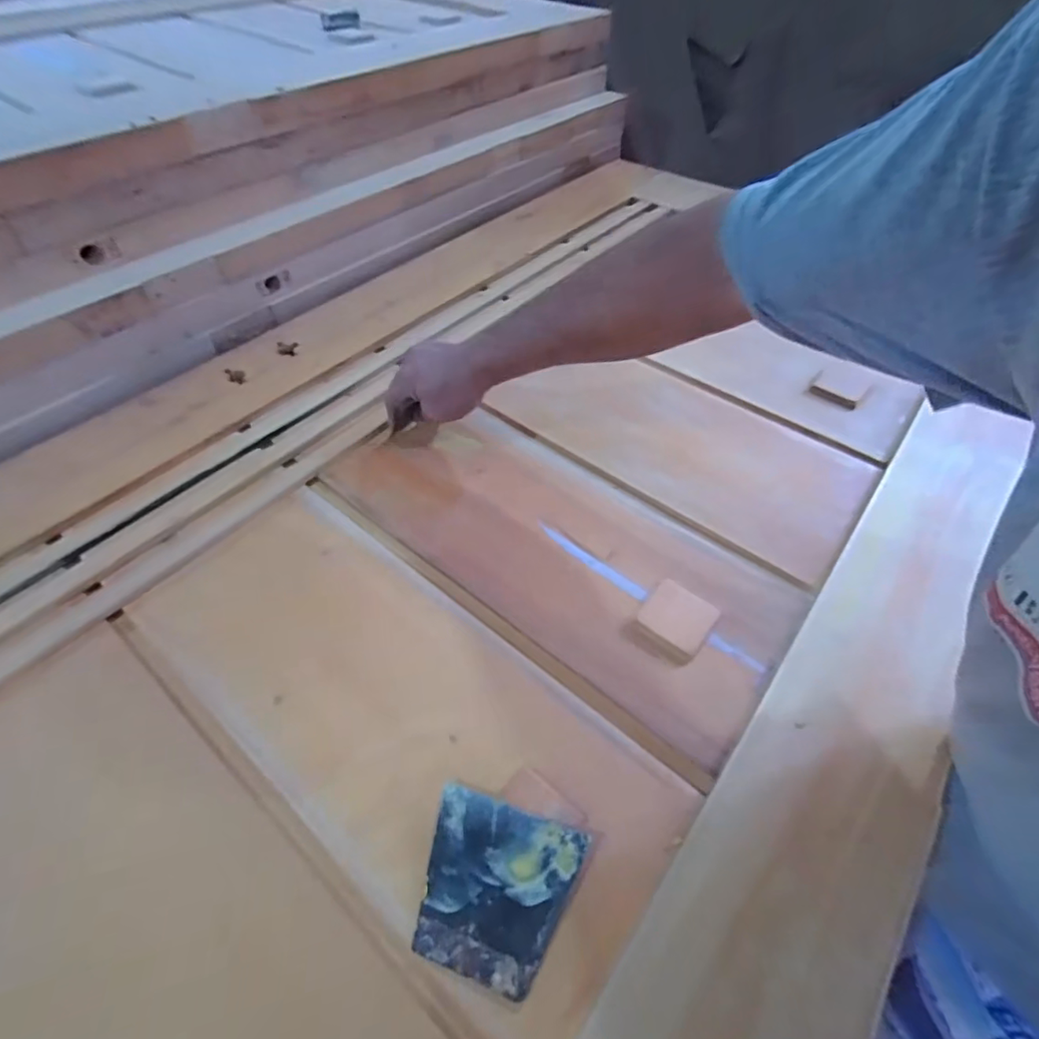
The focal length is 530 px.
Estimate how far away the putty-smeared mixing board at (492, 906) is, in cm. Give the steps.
Endpoints: (519, 809), (456, 974)
Actual size ≈ 11.9 cm
Size in pixels = √((519 - 456)² + (974 - 809)²) = 177 px
Distance = focal length × actual size / size in pixels = 530 × 11.9 / 177 = 35.6 cm
